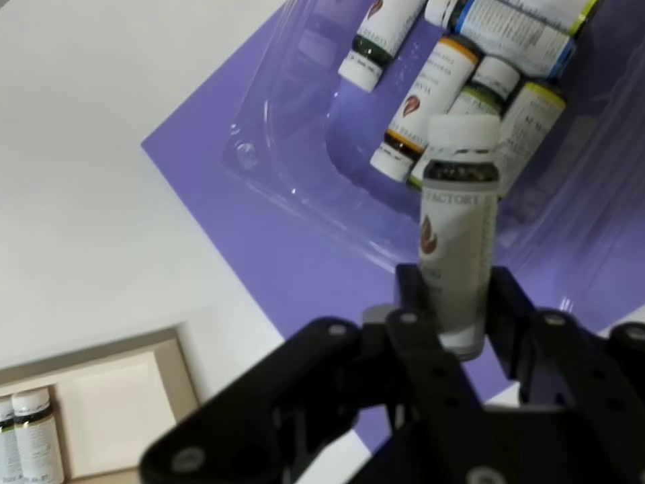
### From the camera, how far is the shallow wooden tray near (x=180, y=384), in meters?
0.338 meters or so.

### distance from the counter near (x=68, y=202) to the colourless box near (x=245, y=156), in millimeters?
I get 136 millimeters.

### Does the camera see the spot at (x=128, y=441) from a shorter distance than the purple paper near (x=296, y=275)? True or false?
false

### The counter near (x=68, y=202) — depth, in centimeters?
35.7 centimeters from the camera.

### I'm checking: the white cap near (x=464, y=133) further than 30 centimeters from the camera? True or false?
false

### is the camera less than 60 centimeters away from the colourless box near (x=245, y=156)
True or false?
true

